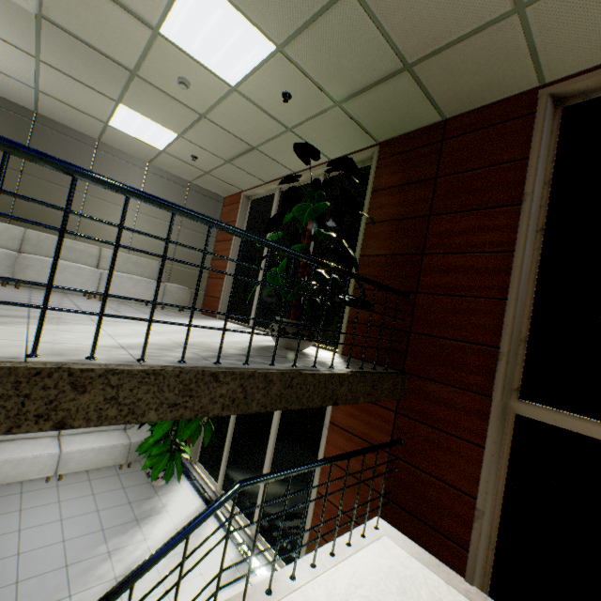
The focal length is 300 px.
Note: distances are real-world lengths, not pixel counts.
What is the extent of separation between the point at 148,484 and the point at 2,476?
237 cm

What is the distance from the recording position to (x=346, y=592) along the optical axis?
252cm

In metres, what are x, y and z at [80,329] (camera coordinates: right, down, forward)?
(-1.82, 0.24, 2.48)

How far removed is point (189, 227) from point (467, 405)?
7.19m

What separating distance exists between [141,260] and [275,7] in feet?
18.6

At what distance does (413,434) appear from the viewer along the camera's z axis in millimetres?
3498

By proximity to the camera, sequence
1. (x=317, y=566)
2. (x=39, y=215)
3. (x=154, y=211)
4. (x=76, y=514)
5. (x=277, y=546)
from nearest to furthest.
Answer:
1. (x=277, y=546)
2. (x=317, y=566)
3. (x=76, y=514)
4. (x=39, y=215)
5. (x=154, y=211)

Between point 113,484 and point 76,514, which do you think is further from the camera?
point 113,484

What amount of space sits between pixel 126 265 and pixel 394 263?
19.0 ft

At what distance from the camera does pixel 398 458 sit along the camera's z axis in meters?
3.57

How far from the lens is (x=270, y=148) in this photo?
5387mm

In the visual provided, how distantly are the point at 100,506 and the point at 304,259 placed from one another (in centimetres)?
599

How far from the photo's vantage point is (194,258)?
7.95 metres

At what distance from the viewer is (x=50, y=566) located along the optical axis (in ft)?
13.3

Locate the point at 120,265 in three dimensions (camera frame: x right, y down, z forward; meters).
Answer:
(-3.96, -0.78, 6.62)

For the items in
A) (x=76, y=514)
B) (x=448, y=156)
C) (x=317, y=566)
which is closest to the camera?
(x=317, y=566)

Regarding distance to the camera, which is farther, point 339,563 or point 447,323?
point 447,323

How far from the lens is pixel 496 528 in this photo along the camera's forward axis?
2926 mm

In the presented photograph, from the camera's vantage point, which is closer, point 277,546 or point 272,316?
point 277,546

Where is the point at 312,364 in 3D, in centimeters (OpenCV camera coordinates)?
(12, 63, 295)

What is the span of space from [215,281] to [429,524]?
21.6 ft

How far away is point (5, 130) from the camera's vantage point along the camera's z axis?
545cm

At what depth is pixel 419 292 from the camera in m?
3.75
